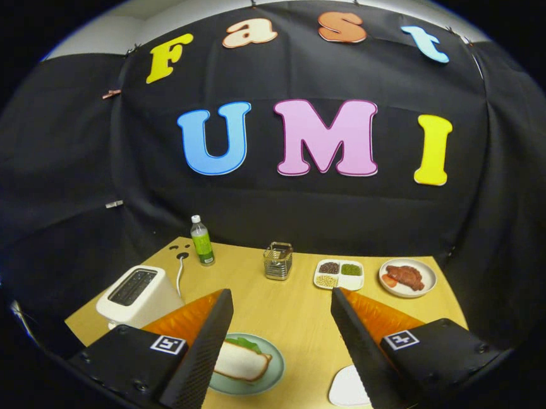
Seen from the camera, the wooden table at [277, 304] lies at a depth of 51.3 centimeters.
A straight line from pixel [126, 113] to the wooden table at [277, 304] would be 128.2 centimeters long.
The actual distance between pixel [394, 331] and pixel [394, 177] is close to 68.9 centimeters.
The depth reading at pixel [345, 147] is 64.4 centimeters.
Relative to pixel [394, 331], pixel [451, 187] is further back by 49.9 centimeters.
